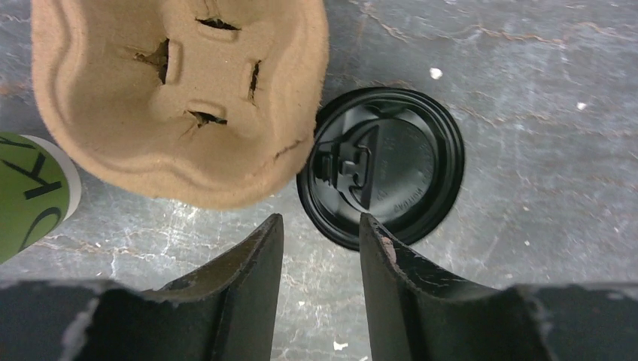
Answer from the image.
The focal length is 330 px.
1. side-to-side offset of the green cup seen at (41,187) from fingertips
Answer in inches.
left 5.9 inches
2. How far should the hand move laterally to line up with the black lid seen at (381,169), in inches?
right 1.4 inches
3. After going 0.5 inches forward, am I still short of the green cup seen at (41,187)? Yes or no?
yes
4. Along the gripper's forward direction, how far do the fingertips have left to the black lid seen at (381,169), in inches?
1.8 inches
